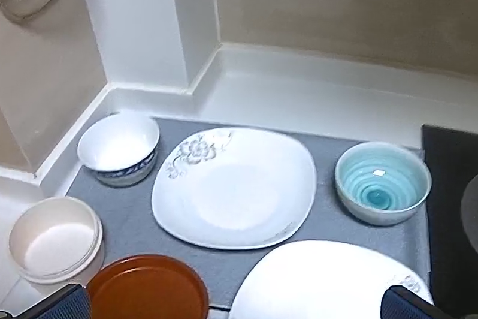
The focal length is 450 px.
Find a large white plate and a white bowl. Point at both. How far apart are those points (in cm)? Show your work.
Large white plate: pixel (231, 188), depth ≈ 60.0 cm
White bowl: pixel (118, 147), depth ≈ 60.6 cm
Offset across the image ≈ 16.8 cm
Depth offset = 60.6 − 60.0 = 0.6 cm
Distance = √(offset across the image² + depth offset²) = √(16.8² + 0.6²) = 16.8 cm
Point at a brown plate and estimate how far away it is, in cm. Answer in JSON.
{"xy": [148, 301], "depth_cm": 49.1}
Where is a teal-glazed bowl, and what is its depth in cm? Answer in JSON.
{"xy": [384, 183], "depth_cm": 58.9}
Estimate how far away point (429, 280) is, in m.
0.485
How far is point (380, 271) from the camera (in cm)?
48.2
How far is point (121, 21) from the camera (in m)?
0.625
